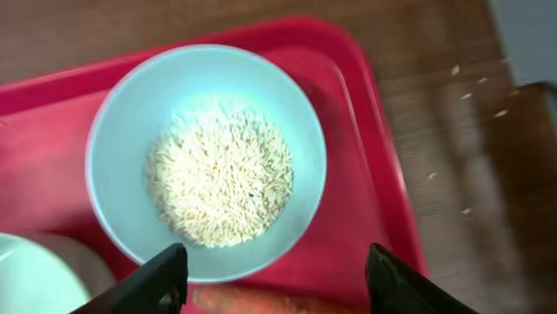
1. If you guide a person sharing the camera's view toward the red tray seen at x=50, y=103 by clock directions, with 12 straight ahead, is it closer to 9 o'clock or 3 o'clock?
9 o'clock
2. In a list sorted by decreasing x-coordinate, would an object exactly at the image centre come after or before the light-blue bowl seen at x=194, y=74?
before
